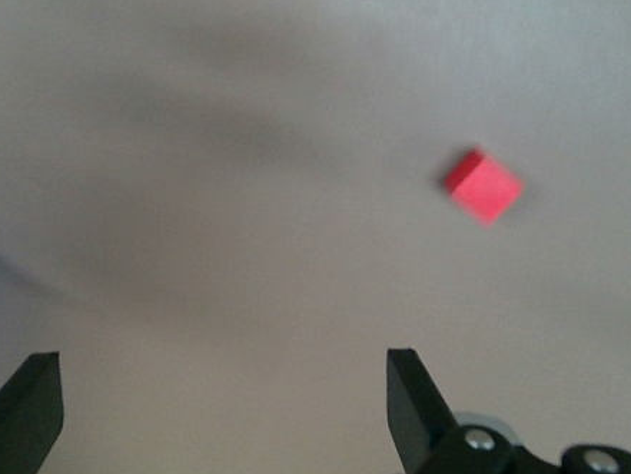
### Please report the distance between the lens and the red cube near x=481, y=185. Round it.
38 cm

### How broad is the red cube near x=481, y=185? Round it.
4 cm

